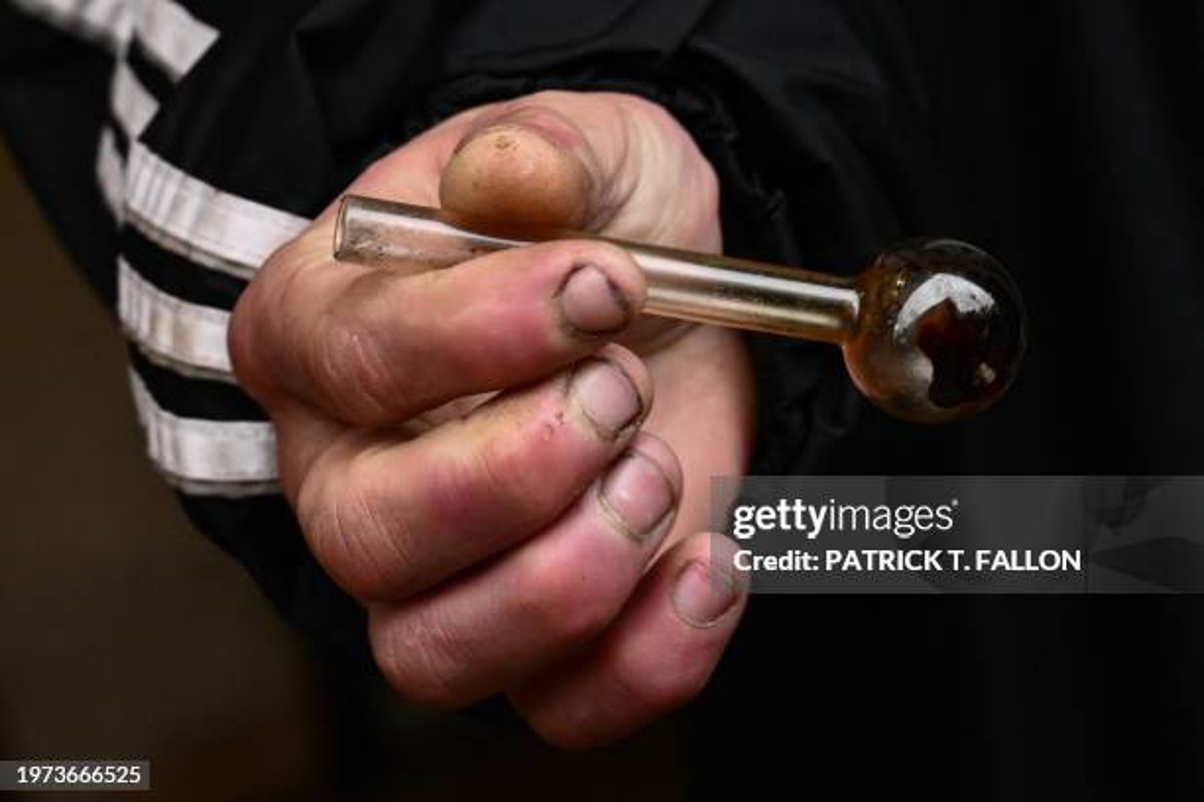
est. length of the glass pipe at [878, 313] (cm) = 10
